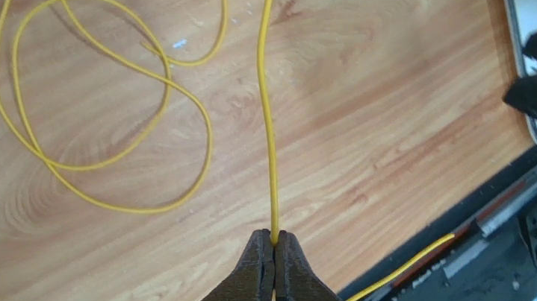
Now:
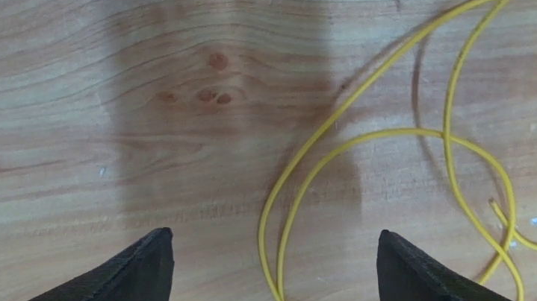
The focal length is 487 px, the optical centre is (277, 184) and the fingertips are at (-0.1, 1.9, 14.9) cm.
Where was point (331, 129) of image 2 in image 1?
[10, 19]
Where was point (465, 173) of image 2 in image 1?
[114, 26]
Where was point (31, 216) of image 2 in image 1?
out of view
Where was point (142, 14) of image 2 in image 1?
out of view
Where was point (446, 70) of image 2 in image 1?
out of view
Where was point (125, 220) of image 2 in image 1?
out of view
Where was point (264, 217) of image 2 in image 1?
out of view
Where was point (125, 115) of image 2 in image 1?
out of view
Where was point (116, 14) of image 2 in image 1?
out of view
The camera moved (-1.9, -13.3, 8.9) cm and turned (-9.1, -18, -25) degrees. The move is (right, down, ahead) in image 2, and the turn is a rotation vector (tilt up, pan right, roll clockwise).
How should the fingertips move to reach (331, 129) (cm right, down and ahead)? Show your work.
Same point in image 1: (10, 19)
Lens distortion: small
Without the rotation = (10, 19) rotated by (9.1, 18, 25) degrees = (273, -118)
Disparity in y = -118 - 129 = -247 px
Pixels from centre = -118 - 184 = -302 px
Depth = (focal length * move down - pixels from centre * move ahead) / disparity = (487 * (-13.3) - (-302) * 8.9) / (-247) = (-6477.1 - (-2687.8)) / (-247) = -3789.3 / (-247) = 15.3 cm
Right of the camera = (x - centre x) * depth / focal length = (331 - 277) * 15.3 / 487 = 1.7 cm
Down from the camera = (y - centre y) * depth / focal length = (129 - 184) * 15.3 / 487 = -1.7 cm
Offset = (right, down, depth) - fingertips = (1.7, -1.7, 15.3) - (-0.1, 1.9, 14.9) = (1.8, -3.6, 0.4) cm
Is that point where the fingertips would close? no
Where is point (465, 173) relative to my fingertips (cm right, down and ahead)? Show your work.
Same point in image 1: (114, 26)
Lens distortion: small
Without the rotation = (114, 26) rotated by (9.1, 18, 25) degrees = (364, -81)
Disparity in y = -81 - 173 = -254 px
Pixels from centre = -81 - 184 = -265 px
Depth = (focal length * move down - pixels from centre * move ahead) / disparity = (487 * (-13.3) - (-265) * 8.9) / (-254) = (-6477.1 - (-2358.5)) / (-254) = -4118.6 / (-254) = 16.2 cm
Right of the camera = (x - centre x) * depth / focal length = (465 - 277) * 16.2 / 487 = 6.3 cm
Down from the camera = (y - centre y) * depth / focal length = (173 - 184) * 16.2 / 487 = -0.4 cm
Offset = (right, down, depth) - fingertips = (6.3, -0.4, 16.2) - (-0.1, 1.9, 14.9) = (6.4, -2.3, 1.3) cm
Is that point where the fingertips would close? no
